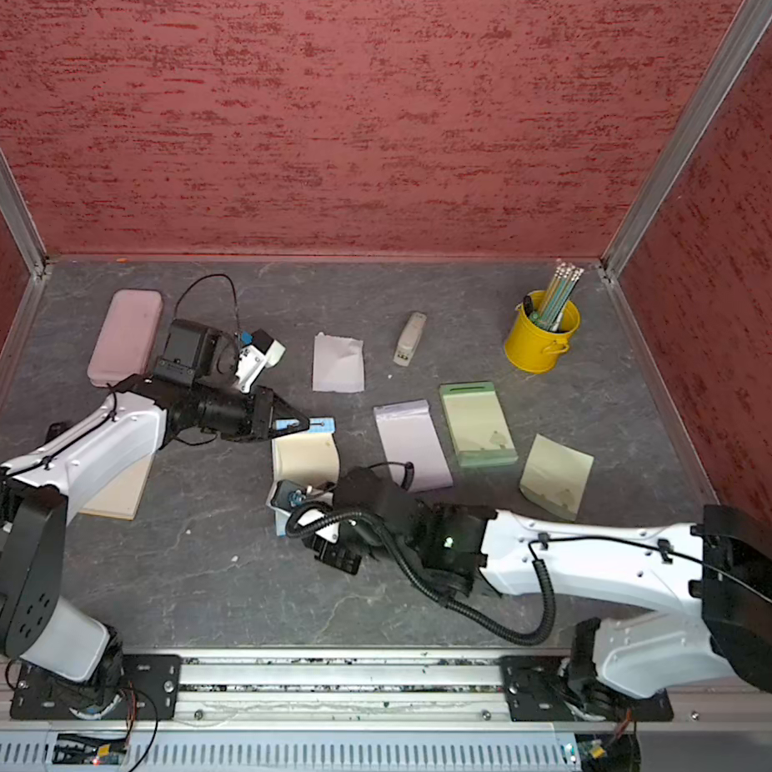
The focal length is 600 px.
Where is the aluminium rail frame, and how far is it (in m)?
(243, 737), 0.731 m
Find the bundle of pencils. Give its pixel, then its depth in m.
(563, 278), 0.979 m
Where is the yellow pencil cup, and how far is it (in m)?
(531, 348), 1.018 m
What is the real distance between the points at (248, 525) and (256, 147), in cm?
62.7
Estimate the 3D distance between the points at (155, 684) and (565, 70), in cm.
105.3
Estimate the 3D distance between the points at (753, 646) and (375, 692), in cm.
47.5
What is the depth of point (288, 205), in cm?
115.6
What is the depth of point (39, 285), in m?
1.238
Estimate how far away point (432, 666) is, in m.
0.785
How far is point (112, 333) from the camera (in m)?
1.091
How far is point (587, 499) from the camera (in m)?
0.922
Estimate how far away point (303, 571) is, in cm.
85.0
